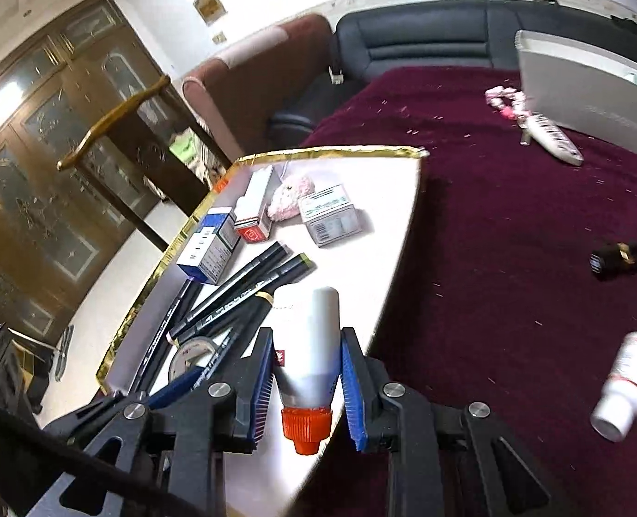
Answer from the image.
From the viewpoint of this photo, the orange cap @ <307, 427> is 91 millimeters away.
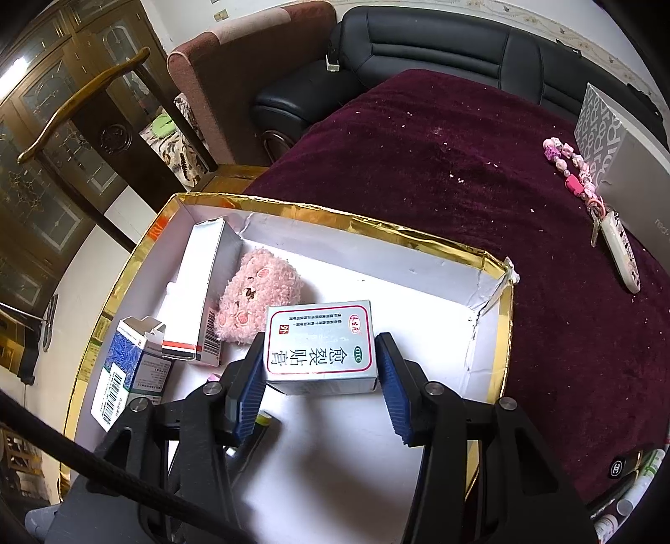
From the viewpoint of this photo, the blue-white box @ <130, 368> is 112 millimeters away.
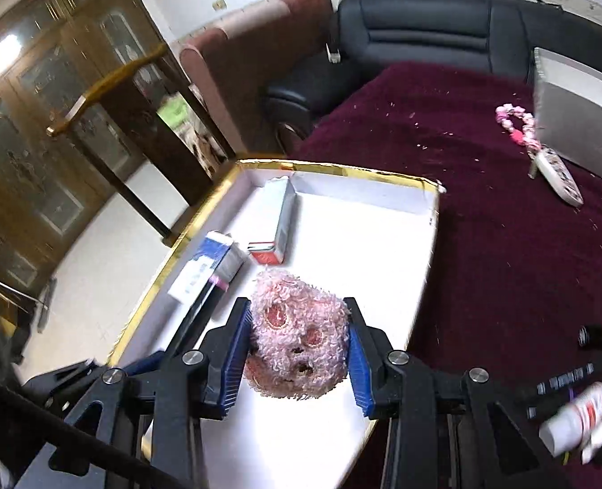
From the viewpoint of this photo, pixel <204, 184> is 852 millimeters away.
